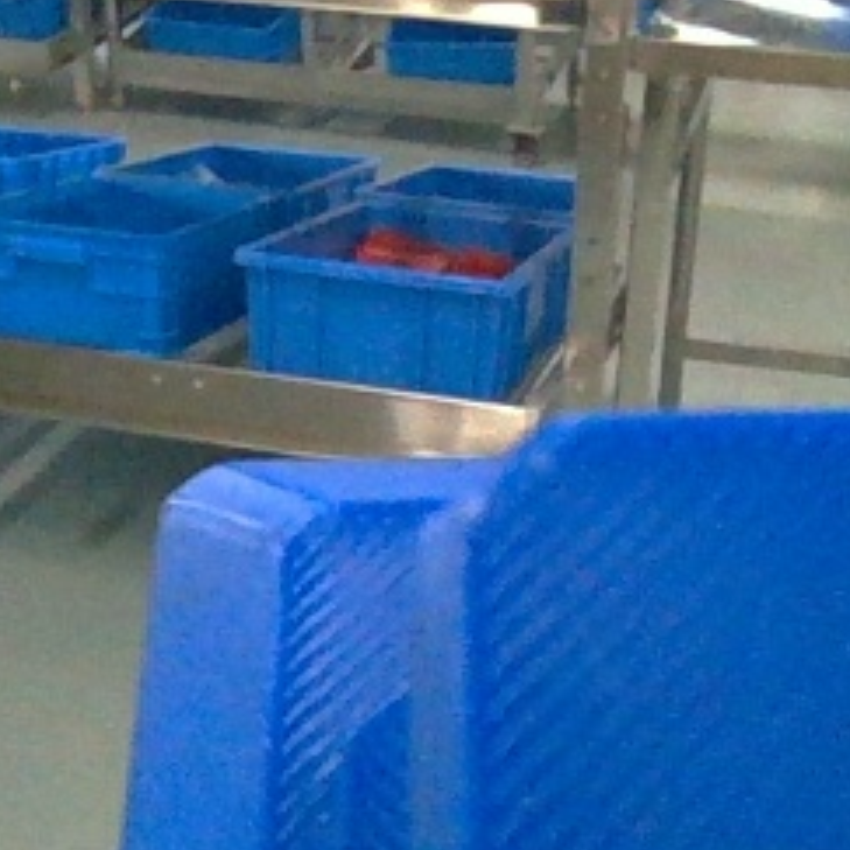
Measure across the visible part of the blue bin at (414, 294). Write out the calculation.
Real size ~ 37.7 cm
Edges: (250, 272), (548, 312)
Size in the image = sqrt((548 - 250)**2 + (312 - 272)**2) = 301 px
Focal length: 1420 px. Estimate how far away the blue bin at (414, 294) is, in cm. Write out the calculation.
Distance from the camera = focal length * real size / size in the image = 1420 * 37.7 / 301 = 177.9 cm
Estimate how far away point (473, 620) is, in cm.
6.6
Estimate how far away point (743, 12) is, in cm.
180.9
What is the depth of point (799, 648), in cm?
6.7
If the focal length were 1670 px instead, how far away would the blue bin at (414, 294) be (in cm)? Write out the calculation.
Distance from the camera = focal length * real size / size in the image = 1670 * 37.7 / 301 = 209.2 cm
